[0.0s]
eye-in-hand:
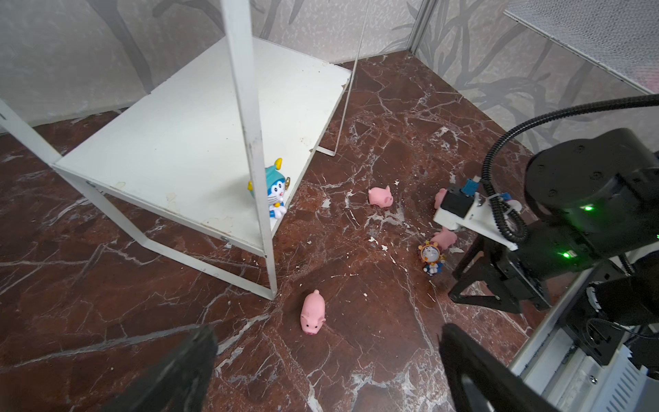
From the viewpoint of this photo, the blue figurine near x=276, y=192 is 179 mm away.
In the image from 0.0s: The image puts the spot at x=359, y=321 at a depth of 328 mm.
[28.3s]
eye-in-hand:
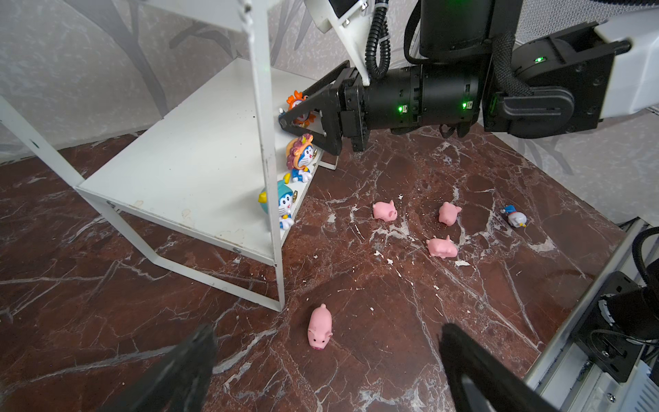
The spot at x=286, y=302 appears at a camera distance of 339 mm.
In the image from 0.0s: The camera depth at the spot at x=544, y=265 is 248 mm.
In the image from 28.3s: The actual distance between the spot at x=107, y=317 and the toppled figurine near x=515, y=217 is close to 694 mm.
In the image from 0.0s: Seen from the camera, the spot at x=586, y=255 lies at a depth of 226 mm.
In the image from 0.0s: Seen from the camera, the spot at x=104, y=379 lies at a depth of 257 mm.
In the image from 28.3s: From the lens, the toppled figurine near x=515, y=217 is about 465 mm away.
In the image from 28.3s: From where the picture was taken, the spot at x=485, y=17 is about 172 mm away.
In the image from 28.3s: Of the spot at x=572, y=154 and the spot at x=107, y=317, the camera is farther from the spot at x=572, y=154.
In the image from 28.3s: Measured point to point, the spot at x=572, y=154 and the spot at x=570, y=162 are 20 mm apart.
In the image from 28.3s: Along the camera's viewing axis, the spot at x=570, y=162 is 604 mm out.
